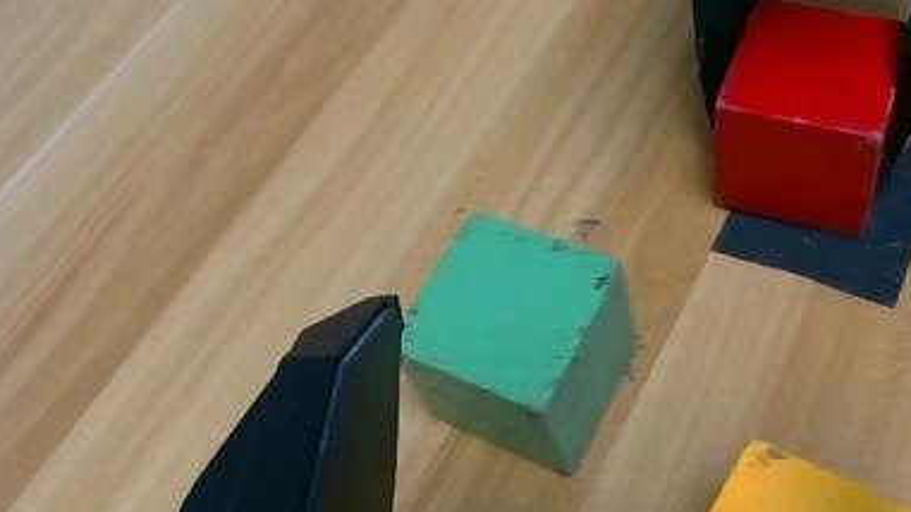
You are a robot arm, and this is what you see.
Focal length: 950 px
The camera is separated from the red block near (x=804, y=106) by 22.9cm.
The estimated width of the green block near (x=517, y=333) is 5.4cm.
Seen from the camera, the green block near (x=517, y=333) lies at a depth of 21.1cm.
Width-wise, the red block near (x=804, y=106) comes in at 4.0cm.
